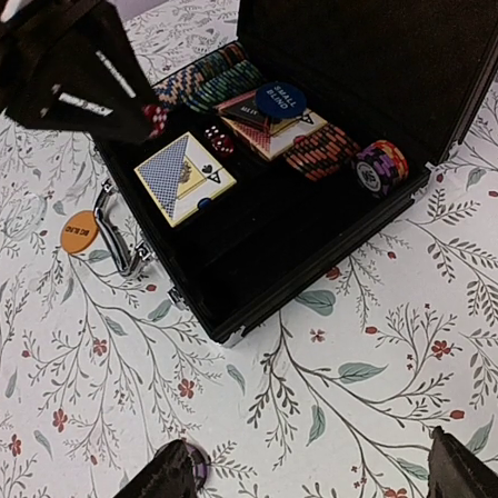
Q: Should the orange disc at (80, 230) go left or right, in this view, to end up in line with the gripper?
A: right
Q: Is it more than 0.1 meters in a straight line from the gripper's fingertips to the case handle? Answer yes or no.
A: yes
